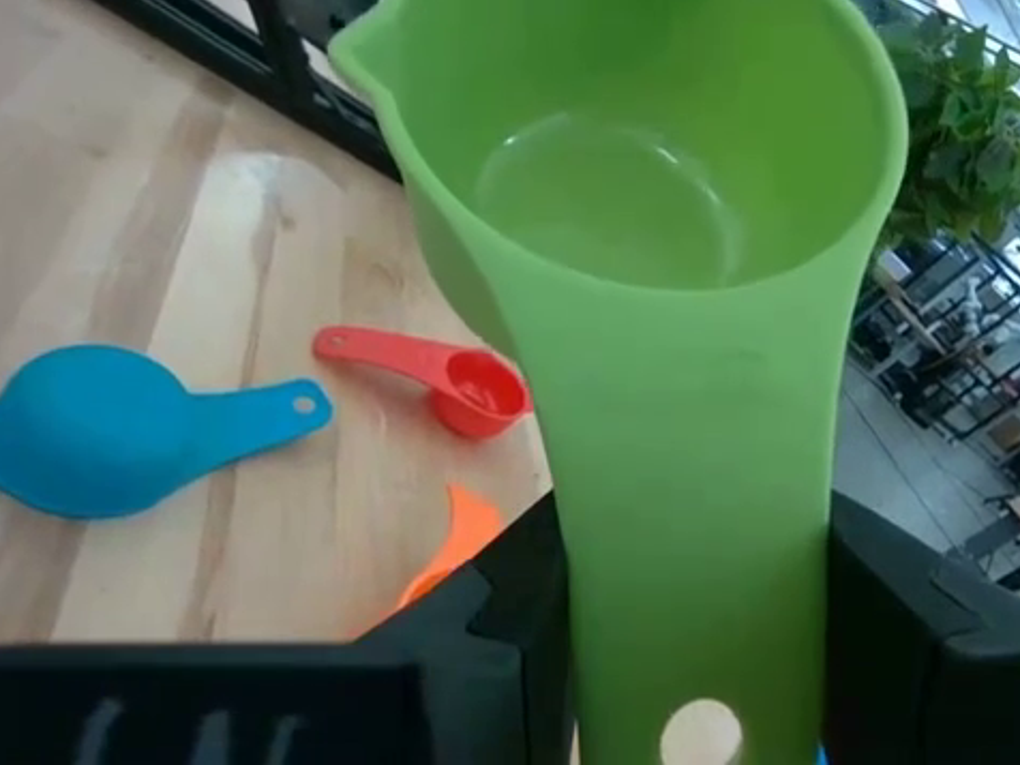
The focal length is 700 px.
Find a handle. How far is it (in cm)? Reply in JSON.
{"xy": [414, 356], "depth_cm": 40.7}
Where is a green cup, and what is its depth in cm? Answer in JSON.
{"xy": [648, 140], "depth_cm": 12.7}
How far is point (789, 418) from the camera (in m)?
0.081
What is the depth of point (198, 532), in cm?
26.8
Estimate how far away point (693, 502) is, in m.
0.079
